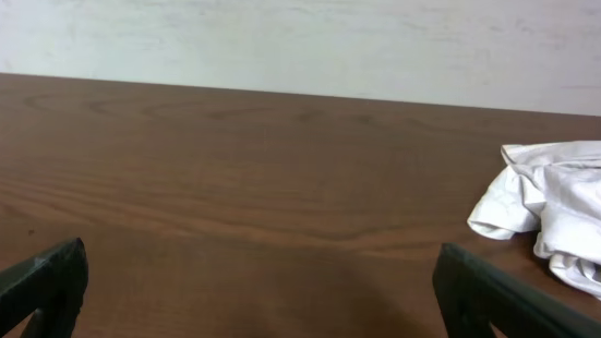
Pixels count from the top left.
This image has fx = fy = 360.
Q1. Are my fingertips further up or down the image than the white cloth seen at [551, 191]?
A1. The fingertips are further down in the image.

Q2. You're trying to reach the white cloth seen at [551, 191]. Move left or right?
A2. Hmm, right.

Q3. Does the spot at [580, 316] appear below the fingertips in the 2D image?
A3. Yes.

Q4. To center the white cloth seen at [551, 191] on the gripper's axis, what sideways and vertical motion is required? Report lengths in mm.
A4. The gripper should go 266 millimetres to the right and 106 millimetres down.

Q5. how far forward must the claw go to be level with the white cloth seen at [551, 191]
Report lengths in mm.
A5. About 205 millimetres along the axis.

